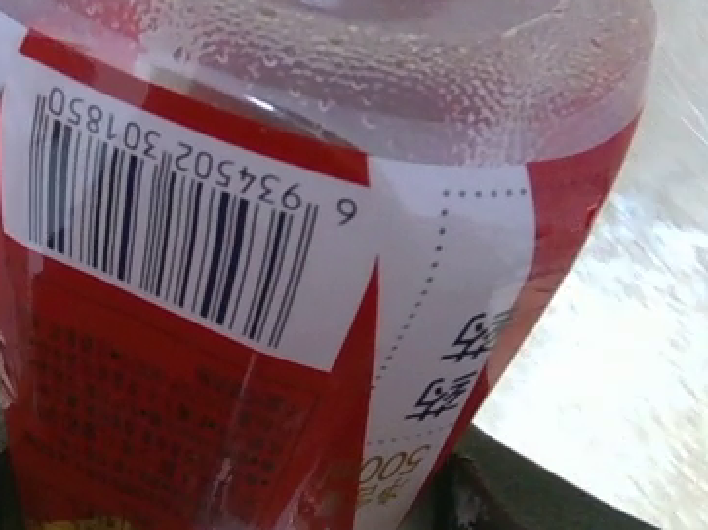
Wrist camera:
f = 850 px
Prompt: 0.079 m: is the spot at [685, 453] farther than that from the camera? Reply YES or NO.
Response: YES

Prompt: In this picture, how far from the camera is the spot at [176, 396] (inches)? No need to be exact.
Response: 3 in

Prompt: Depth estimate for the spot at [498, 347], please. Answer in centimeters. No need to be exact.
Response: 8 cm

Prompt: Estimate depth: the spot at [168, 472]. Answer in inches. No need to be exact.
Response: 3 in

